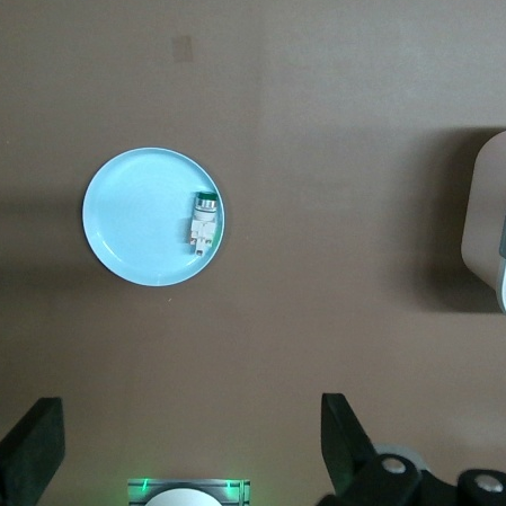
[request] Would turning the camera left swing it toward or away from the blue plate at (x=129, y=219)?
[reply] toward
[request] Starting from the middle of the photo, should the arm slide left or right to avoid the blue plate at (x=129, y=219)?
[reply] right
